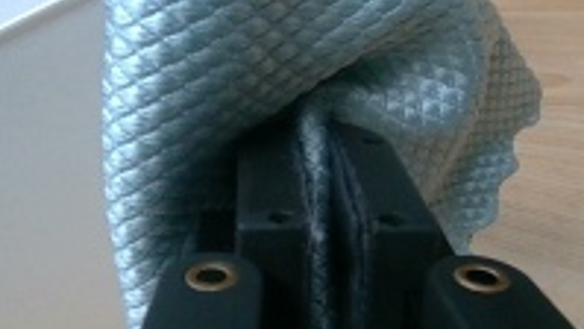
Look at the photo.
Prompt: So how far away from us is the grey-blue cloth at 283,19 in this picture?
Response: About 93 mm

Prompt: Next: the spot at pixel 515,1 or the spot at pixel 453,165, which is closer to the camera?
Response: The spot at pixel 453,165

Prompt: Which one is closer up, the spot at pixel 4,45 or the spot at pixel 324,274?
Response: The spot at pixel 324,274

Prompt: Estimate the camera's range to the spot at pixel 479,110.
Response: About 131 mm

